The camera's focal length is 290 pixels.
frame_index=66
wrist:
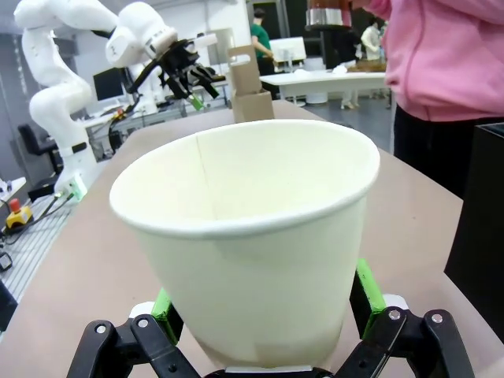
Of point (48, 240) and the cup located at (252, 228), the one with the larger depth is point (48, 240).
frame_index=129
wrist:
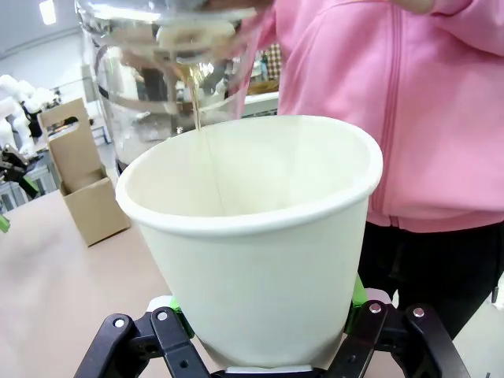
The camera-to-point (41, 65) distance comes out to 435 centimeters.
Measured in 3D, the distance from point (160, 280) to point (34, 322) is 18 centimeters.
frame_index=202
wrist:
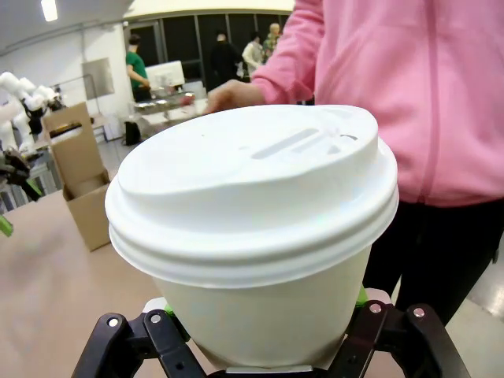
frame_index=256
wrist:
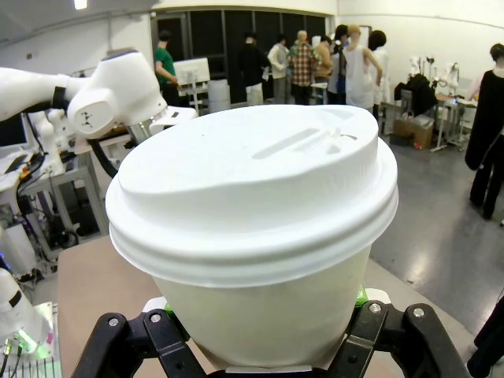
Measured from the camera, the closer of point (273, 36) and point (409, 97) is point (409, 97).
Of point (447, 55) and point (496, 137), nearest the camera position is point (496, 137).
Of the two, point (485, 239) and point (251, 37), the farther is point (251, 37).
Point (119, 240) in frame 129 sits 41 centimeters from the camera.
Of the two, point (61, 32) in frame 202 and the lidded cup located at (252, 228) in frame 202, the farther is point (61, 32) in frame 202.
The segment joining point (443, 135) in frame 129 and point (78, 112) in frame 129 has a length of 51 centimeters.
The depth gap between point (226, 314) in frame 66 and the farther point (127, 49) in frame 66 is 51 centimeters.
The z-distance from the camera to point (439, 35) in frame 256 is 445 centimeters.
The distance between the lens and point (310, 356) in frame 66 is 10 centimeters.
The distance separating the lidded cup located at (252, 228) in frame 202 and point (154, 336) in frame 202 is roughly 6 centimeters.
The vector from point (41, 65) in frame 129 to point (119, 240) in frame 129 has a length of 634 centimeters.
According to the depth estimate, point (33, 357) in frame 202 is 22 centimeters from the camera.
